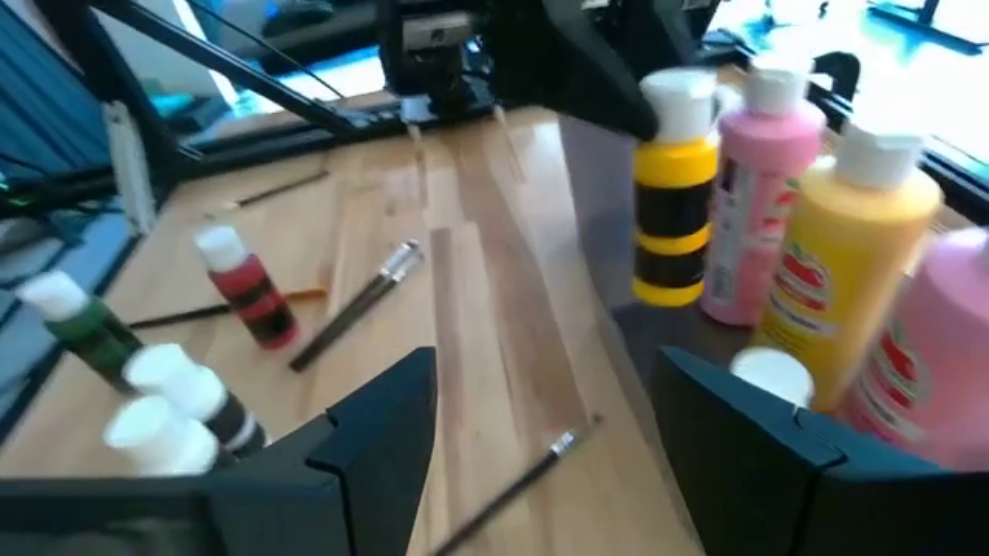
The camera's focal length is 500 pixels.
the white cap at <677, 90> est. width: 23 mm
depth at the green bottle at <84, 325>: 324 mm
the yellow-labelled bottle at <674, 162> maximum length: 100 mm
